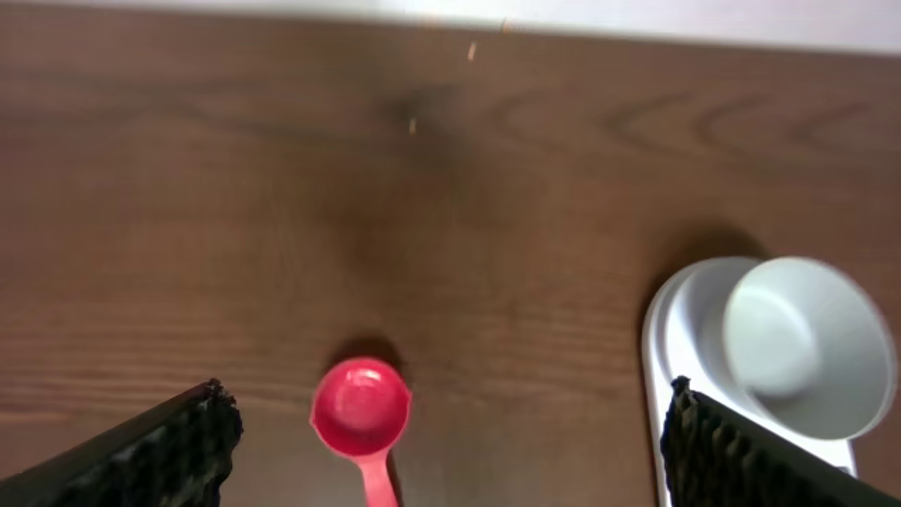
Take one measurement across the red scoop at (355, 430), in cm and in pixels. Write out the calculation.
Real size ≈ 5.8 cm
Opposite edges: (311, 424), (399, 436)
Size in the image = √((399 - 311)² + (436 - 424)²) = 89 px
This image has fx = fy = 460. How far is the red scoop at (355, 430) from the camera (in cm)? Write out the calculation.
Depth = focal length · real size / size in the image = 460 · 5.8 / 89 = 30.0 cm
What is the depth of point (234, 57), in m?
0.397
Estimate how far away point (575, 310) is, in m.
0.371
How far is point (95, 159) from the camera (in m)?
0.358
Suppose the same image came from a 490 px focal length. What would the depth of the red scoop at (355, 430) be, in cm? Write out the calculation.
Depth = focal length · real size / size in the image = 490 · 5.8 / 89 = 31.9 cm
